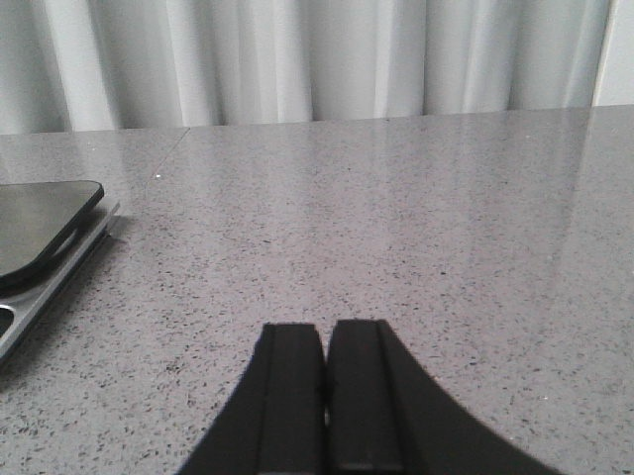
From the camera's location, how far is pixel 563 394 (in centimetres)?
21.6

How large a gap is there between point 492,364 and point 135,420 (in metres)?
0.165

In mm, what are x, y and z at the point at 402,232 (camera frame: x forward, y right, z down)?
(363, 66, 4)

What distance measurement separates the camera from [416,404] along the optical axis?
78mm

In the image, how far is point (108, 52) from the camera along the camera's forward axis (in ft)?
2.107

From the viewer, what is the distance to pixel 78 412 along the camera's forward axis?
218mm

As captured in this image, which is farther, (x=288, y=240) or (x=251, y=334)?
(x=288, y=240)

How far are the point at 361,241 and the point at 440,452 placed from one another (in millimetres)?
286

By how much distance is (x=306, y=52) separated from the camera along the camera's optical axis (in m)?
0.657

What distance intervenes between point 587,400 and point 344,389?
17.5cm

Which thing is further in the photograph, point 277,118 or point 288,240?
point 277,118

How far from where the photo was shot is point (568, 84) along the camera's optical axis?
68.3 cm

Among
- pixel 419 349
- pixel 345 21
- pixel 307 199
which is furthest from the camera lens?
pixel 345 21

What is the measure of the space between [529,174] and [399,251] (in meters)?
0.199

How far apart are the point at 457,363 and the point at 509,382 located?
0.024m

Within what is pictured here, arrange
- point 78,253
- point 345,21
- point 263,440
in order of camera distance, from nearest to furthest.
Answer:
point 263,440
point 78,253
point 345,21

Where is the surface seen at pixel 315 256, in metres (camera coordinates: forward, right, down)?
(0.335, 0.001, 0.021)

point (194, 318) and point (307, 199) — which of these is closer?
point (194, 318)

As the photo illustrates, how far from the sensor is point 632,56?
655mm

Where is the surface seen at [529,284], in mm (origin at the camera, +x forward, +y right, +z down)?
(294, 129, 35)

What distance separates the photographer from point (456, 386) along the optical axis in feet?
0.732

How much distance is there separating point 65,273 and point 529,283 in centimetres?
27.7

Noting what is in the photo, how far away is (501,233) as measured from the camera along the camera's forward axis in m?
0.355
